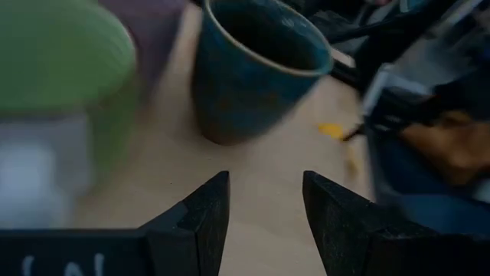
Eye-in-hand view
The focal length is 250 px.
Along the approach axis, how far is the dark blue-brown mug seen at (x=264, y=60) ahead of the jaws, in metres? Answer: 0.060
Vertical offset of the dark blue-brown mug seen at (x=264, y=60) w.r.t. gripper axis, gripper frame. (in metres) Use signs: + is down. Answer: -0.050
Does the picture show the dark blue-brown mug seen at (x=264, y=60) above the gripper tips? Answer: yes
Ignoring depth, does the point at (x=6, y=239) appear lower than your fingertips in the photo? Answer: yes
